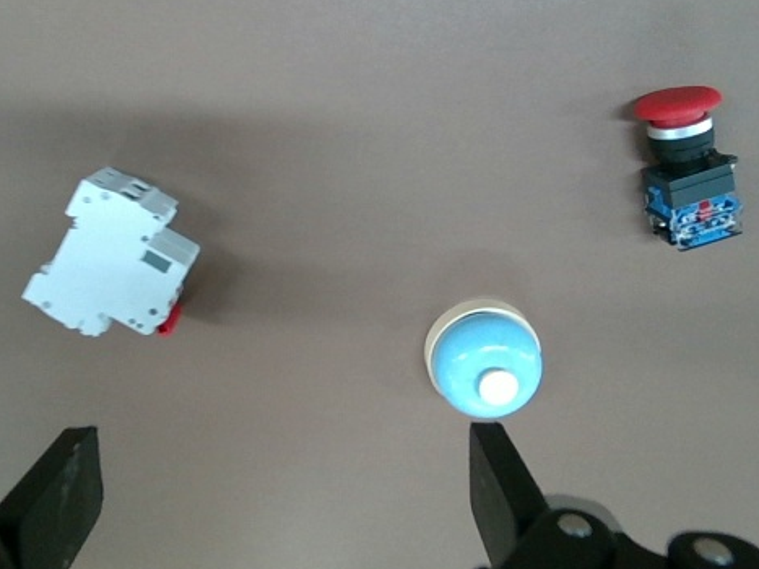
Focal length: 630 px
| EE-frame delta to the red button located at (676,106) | Right by 18.3 centimetres, then up by 9.1 centimetres, then forward by 14.8 centimetres |
